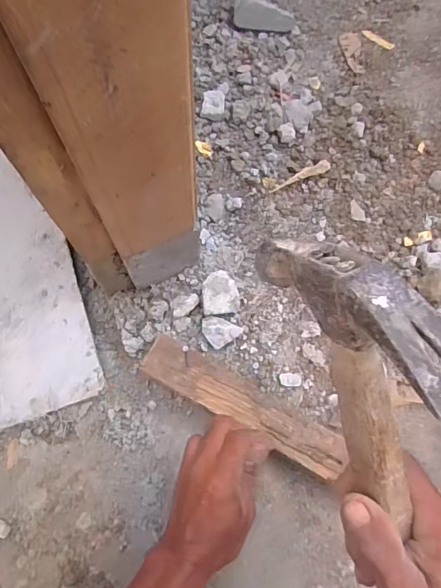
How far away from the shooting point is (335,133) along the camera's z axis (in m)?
0.662

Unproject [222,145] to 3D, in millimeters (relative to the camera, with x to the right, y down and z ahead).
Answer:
(4, -220, 637)

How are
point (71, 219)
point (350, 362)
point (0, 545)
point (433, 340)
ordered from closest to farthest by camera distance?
point (433, 340) → point (350, 362) → point (71, 219) → point (0, 545)

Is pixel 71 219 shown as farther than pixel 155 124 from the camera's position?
Yes

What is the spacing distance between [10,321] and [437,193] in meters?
0.654

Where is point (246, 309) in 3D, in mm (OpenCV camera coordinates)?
(35, 21, 590)

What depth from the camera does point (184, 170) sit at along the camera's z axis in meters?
0.366

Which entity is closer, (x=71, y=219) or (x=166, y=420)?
(x=71, y=219)

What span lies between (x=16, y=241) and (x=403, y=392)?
1.868 feet

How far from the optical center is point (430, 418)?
56.1cm

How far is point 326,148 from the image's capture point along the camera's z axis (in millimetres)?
656

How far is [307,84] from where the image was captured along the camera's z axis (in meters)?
0.681

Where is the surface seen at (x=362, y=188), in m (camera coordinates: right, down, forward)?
(0.212, -0.158, 0.642)

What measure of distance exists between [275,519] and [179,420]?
0.169 metres

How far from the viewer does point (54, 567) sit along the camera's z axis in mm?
538

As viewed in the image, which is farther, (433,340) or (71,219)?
(71,219)

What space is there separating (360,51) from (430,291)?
1.368ft

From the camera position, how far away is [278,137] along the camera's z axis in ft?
2.107

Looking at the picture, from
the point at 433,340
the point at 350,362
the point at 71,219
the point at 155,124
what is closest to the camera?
the point at 433,340

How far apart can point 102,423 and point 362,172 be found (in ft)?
1.698

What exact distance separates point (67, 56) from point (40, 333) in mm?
438

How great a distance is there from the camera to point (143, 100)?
0.271 metres

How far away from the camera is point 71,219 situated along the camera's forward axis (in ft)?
1.246
